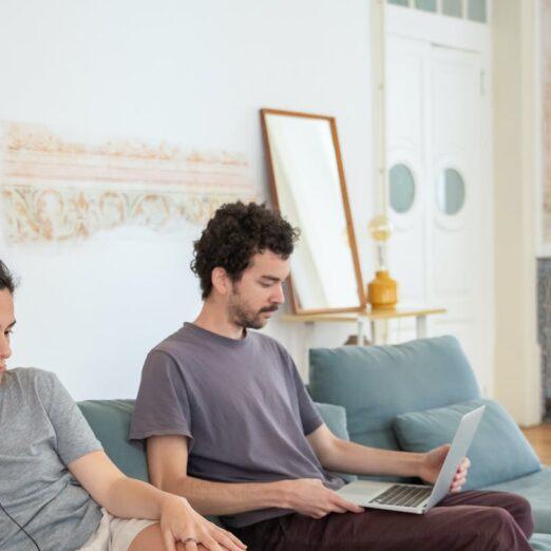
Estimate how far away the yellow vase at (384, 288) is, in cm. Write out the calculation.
Endpoints: (382, 269), (382, 311)
Physical size: about 21.1 cm
Size in the image = 311 - 269 = 42 px
Focal length: about 1080 px
Distance = focal length * physical size / size in the image = 1080 * 21.1 / 42 = 542.6 cm
